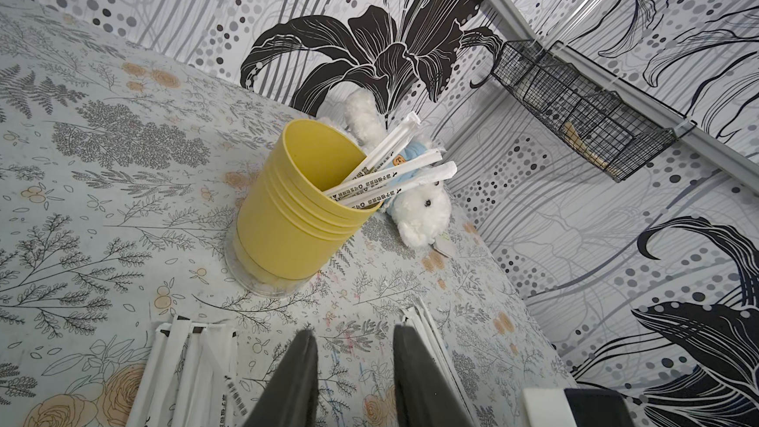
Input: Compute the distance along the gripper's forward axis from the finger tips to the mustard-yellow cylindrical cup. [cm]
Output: Along the tool axis, the mustard-yellow cylindrical cup sits beyond the tool tip by 15 centimeters.
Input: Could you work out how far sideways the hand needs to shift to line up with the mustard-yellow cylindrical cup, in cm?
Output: To be in line with the mustard-yellow cylindrical cup, the fingertips should slide 5 centimeters to the left.
